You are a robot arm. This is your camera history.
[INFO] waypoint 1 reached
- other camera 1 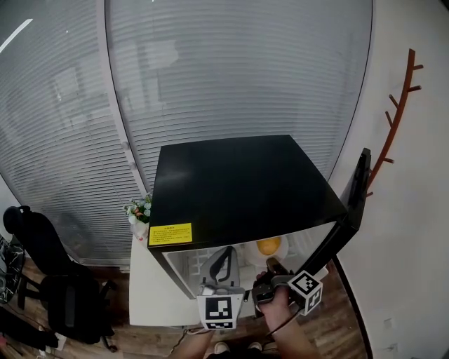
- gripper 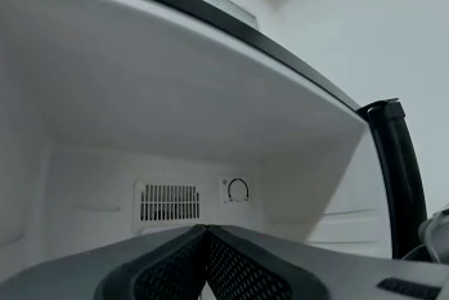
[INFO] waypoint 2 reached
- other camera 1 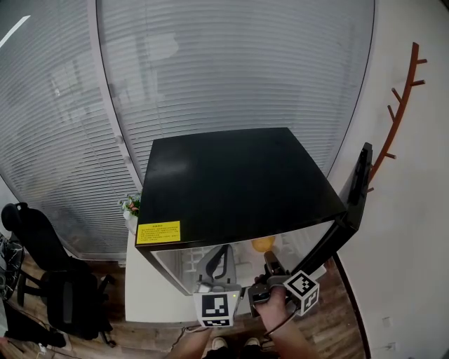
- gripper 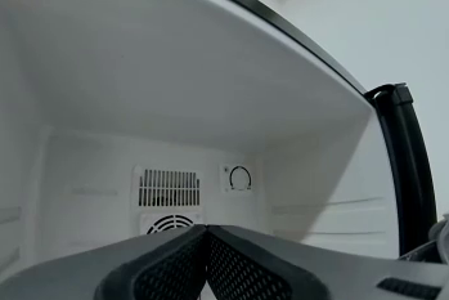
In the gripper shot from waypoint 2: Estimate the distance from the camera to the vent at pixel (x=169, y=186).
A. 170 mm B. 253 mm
B
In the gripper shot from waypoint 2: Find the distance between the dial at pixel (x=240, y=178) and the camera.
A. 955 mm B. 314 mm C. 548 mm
B
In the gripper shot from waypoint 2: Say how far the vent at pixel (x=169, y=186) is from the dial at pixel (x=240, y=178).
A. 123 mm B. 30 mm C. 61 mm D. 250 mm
A
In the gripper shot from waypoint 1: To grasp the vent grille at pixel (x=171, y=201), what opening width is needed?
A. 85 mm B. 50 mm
B
